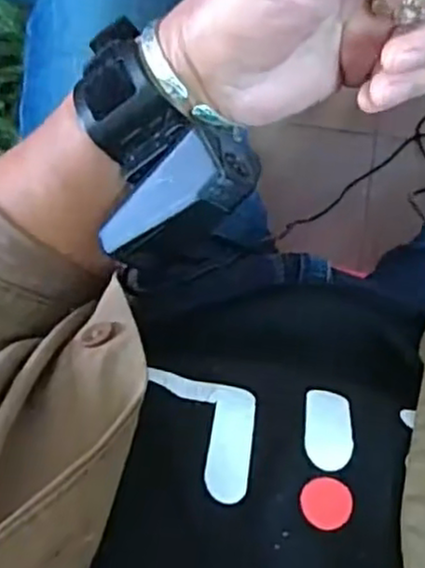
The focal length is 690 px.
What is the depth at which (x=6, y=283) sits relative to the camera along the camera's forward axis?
1.015 feet

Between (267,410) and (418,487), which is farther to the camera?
(267,410)

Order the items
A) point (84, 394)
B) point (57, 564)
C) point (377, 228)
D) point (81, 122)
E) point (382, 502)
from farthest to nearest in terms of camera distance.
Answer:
point (377, 228)
point (81, 122)
point (84, 394)
point (382, 502)
point (57, 564)

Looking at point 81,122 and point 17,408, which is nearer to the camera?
point 17,408

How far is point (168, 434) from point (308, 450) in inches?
1.81

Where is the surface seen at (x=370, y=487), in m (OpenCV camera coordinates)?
(0.050, 0.063, 0.226)

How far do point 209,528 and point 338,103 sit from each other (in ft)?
2.282

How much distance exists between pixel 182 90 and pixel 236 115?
0.026m

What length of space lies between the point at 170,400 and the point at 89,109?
121 millimetres

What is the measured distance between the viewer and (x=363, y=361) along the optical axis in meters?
0.291

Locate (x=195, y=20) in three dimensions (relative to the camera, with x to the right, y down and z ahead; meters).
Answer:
(-0.007, -0.100, 0.253)

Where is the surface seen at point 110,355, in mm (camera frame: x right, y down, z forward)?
(-36, 24, 256)

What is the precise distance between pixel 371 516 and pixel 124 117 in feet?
0.560

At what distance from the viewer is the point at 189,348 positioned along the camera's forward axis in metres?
0.285

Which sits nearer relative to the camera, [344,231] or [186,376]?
[186,376]

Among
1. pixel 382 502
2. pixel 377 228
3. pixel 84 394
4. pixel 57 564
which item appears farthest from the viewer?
pixel 377 228

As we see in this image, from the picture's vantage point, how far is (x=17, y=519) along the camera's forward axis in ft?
0.577

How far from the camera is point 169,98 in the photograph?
27.2cm

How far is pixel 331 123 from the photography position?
33.20 inches

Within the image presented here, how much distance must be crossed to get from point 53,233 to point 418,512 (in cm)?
17.9

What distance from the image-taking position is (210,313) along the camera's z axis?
1.052 ft

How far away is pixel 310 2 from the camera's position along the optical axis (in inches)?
9.62

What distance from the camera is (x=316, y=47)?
10.91 inches
